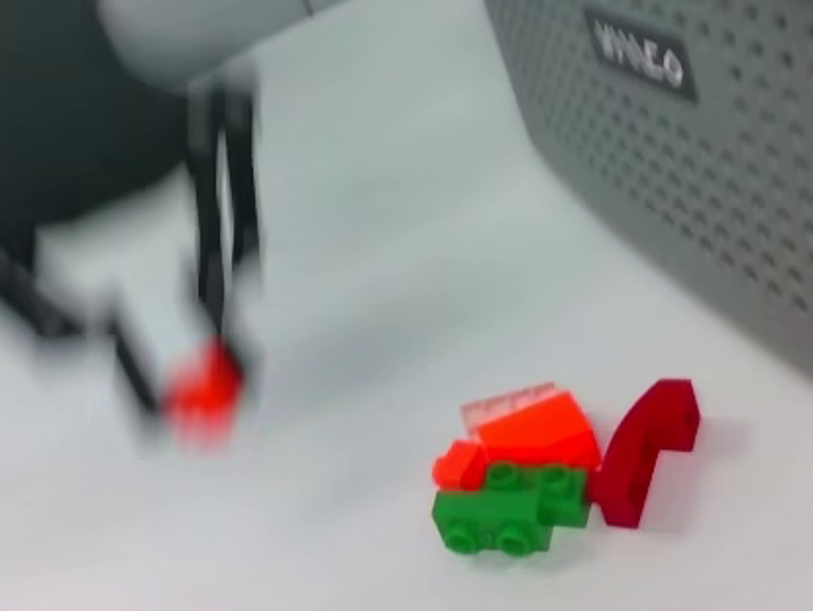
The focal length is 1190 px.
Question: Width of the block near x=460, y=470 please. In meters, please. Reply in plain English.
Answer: The real-world width of the block near x=460, y=470 is close to 0.016 meters.

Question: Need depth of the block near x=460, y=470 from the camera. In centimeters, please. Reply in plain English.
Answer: The depth of the block near x=460, y=470 is 37.0 centimeters.

